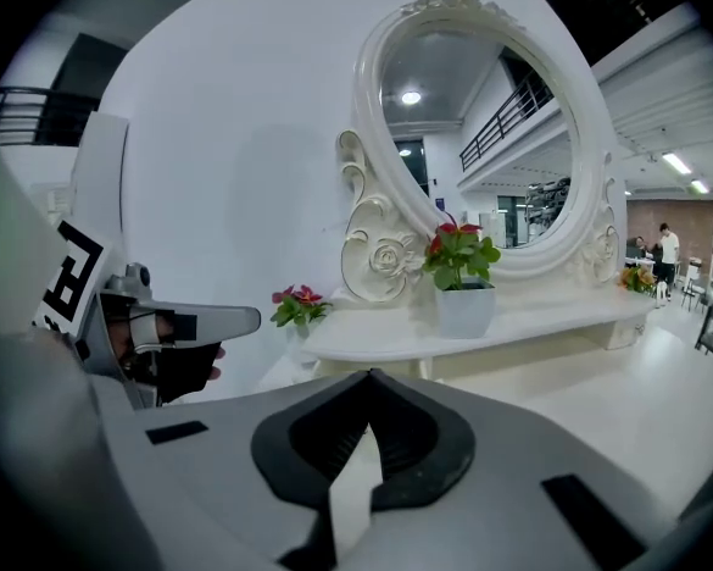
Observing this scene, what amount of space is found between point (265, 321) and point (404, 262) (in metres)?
0.346

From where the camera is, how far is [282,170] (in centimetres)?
32.3

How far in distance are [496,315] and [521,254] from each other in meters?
0.125

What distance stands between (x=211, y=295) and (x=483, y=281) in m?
0.608

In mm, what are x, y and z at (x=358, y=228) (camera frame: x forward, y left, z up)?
(300, -3, 95)

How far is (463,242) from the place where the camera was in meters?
0.184

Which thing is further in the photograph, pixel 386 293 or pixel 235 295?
pixel 235 295

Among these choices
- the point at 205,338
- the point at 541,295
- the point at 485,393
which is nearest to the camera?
the point at 205,338

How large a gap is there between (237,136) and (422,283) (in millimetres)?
519

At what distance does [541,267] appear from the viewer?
24.0 cm

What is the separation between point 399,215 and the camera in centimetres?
27.8

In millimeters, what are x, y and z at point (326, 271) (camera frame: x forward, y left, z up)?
(366, 61, 28)

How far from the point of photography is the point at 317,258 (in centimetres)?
36.3

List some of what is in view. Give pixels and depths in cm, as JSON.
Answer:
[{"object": "table", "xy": [529, 323], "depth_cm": 19.4}]

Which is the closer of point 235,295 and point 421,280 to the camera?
point 421,280

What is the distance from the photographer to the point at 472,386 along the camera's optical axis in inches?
8.87

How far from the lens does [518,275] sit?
0.255 metres

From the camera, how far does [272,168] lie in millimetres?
325
